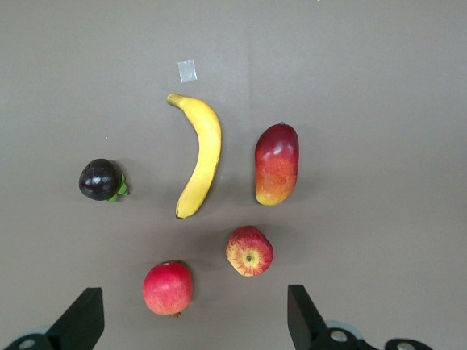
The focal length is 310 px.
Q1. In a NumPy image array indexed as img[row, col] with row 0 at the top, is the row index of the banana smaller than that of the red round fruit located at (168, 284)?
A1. yes

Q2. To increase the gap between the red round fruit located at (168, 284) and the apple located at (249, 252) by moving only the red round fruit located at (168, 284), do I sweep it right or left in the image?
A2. left

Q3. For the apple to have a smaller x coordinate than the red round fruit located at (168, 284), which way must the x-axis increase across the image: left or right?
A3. left

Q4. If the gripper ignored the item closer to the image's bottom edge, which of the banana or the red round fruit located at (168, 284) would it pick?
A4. the banana

